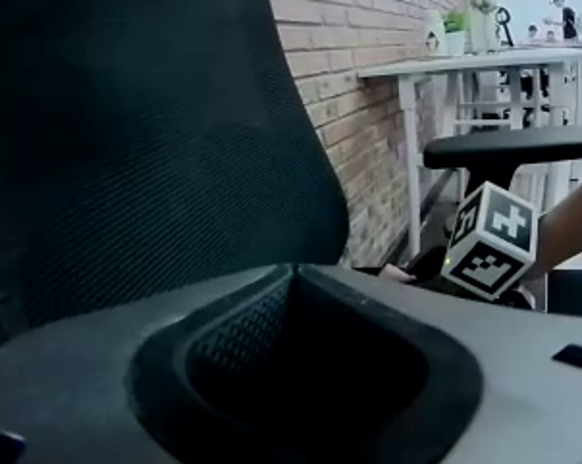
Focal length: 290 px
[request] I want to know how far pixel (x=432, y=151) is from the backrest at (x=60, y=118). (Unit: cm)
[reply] About 43.2 centimeters.
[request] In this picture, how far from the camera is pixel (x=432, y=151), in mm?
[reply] About 375 millimeters.
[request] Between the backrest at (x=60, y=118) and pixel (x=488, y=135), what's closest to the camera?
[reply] The backrest at (x=60, y=118).
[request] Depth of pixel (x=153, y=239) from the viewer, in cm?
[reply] About 22.9 centimeters.
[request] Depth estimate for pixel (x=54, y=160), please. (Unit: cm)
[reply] About 17.6 centimeters.
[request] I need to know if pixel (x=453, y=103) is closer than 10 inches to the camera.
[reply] No.
